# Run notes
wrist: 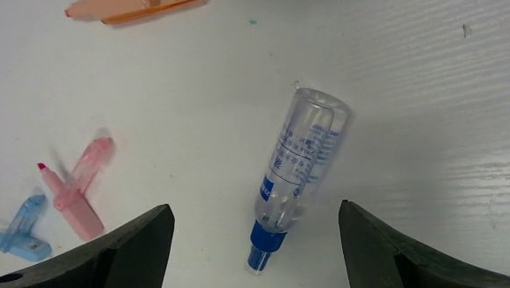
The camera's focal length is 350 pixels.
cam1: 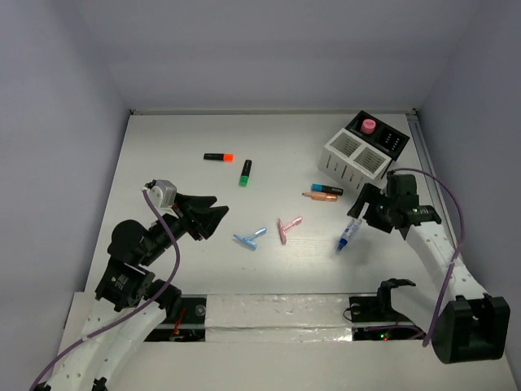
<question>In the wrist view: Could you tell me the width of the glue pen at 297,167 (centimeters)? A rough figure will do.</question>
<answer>3 cm.</answer>
